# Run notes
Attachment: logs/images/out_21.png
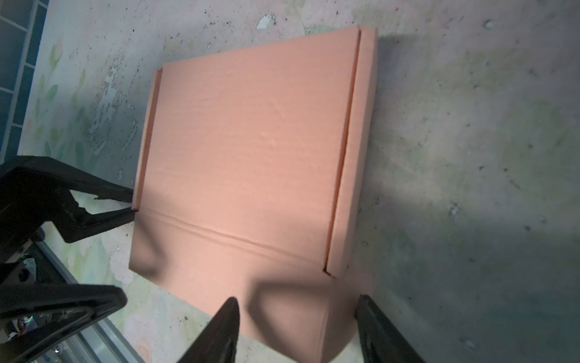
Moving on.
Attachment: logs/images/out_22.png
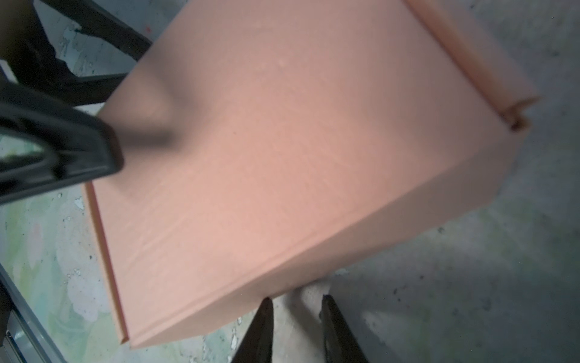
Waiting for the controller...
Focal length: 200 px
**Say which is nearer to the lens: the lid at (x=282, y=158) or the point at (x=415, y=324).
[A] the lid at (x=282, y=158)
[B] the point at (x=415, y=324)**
A

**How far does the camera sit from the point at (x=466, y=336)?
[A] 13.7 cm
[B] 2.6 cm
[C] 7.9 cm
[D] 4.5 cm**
C

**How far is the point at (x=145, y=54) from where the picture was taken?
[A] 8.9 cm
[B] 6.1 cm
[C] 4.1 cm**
A

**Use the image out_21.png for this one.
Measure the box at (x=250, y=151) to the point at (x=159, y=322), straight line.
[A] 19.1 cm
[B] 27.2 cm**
A

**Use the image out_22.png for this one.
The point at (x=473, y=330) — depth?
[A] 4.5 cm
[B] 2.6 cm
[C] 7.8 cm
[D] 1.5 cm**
C

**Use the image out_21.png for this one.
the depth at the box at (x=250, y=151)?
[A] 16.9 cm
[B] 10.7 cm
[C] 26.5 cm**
B

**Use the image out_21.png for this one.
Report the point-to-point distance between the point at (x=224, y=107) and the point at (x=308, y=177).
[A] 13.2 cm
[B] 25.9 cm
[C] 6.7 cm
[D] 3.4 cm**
C

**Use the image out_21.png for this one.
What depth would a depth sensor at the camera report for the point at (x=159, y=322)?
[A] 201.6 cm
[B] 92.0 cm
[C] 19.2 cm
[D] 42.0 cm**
C

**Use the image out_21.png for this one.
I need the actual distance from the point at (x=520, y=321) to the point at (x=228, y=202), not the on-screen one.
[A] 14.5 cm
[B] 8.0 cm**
A

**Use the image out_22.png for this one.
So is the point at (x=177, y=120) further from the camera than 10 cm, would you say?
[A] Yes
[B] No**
B

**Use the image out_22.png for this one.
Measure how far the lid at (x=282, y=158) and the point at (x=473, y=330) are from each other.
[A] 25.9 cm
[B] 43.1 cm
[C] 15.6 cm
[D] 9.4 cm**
D

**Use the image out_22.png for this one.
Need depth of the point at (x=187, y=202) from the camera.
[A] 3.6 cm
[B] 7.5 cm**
B

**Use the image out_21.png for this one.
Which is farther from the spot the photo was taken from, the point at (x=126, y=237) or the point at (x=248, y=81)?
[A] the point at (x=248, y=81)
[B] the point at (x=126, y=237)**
B

